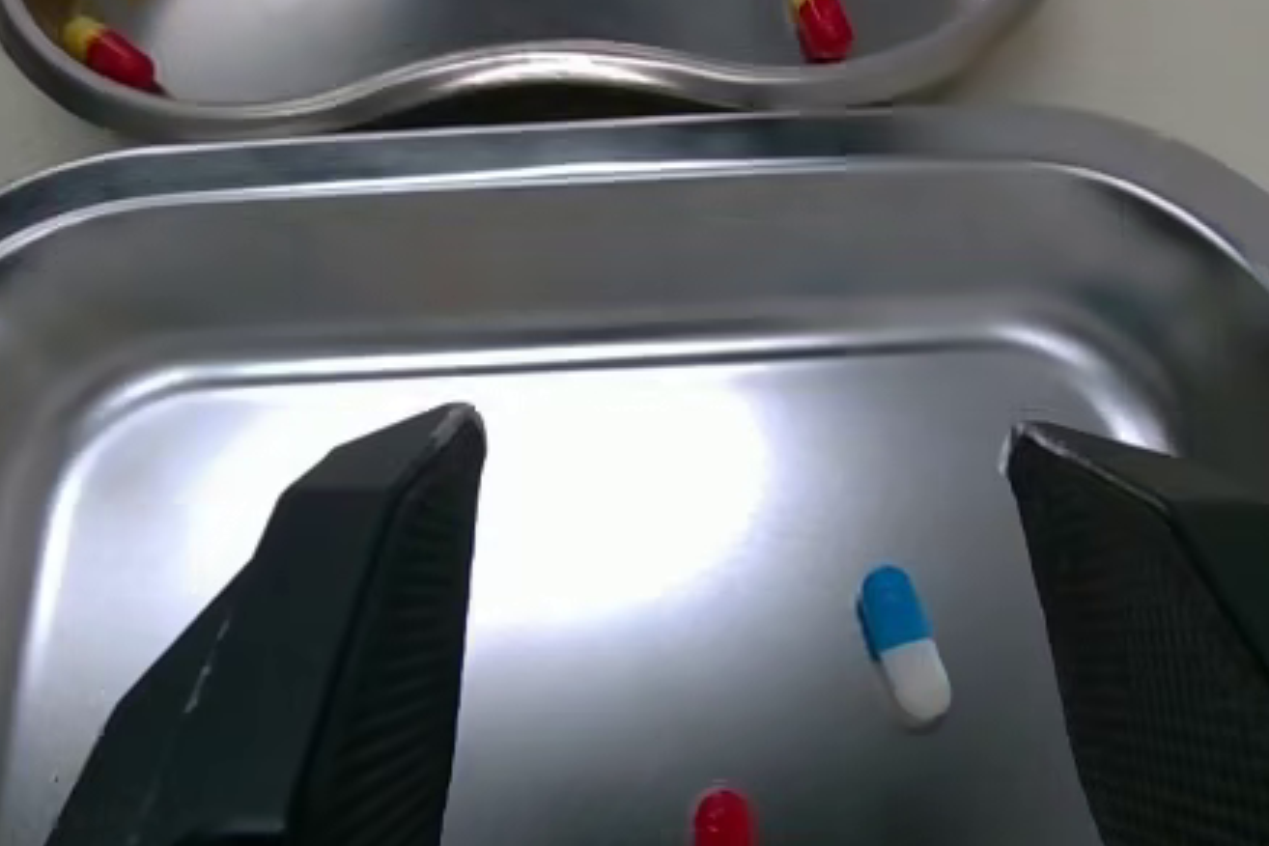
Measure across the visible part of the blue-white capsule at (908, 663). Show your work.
True size ≈ 2.3 cm
Edge pixels: (875, 569), (930, 725)
Size in the image = √((930 − 875)² + (725 − 569)²) = 165 px
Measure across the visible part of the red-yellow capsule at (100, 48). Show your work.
True size ≈ 1.9 cm
Edge pixels: (65, 27), (154, 81)
Size in the image = √((154 − 65)² + (81 − 27)²) = 104 px
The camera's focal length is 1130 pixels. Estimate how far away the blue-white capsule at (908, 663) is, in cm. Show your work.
Distance from the camera = focal length × true size / size in the image = 1130 × 2.3 / 165 = 15.8 cm
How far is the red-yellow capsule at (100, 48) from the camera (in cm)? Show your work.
Distance from the camera = focal length × true size / size in the image = 1130 × 1.9 / 104 = 20.6 cm
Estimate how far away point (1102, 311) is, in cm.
17.9
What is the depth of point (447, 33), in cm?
22.6
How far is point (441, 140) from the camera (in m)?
0.167
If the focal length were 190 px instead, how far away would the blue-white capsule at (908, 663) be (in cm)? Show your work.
Distance from the camera = focal length × true size / size in the image = 190 × 2.3 / 165 = 2.6 cm
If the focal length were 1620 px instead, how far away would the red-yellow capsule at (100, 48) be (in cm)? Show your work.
Distance from the camera = focal length × true size / size in the image = 1620 × 1.9 / 104 = 29.6 cm
